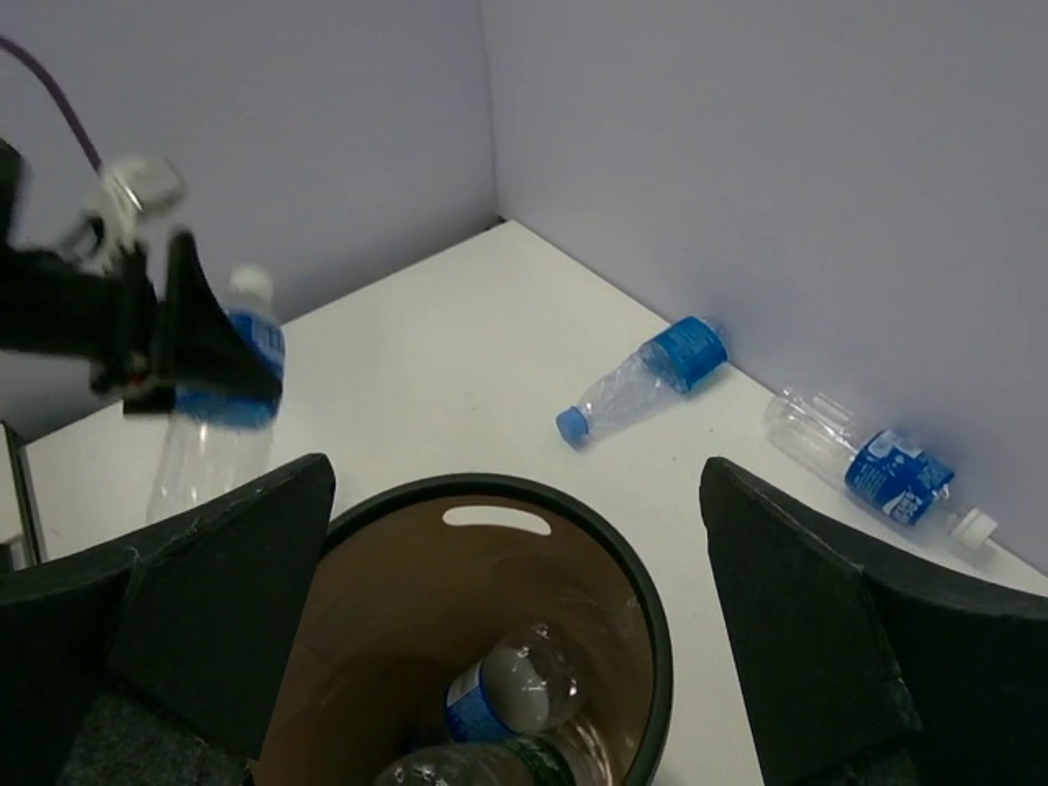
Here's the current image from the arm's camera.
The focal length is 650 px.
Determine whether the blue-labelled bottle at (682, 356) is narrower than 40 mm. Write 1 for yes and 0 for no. 0
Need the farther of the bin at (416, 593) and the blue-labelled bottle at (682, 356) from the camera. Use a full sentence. Of the bin at (416, 593) and the blue-labelled bottle at (682, 356), the more distant from the viewpoint is the blue-labelled bottle.
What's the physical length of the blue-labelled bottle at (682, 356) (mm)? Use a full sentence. Measured end to end, the blue-labelled bottle at (682, 356) is approximately 204 mm.
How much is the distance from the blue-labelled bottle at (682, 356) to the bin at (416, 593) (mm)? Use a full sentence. The distance of the blue-labelled bottle at (682, 356) from the bin at (416, 593) is about 415 mm.
